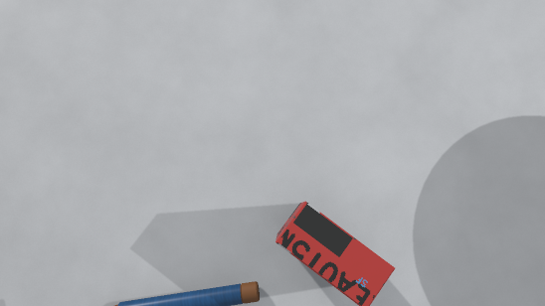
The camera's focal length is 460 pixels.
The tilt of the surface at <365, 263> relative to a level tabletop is 0 degrees.
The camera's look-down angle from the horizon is 83 degrees.
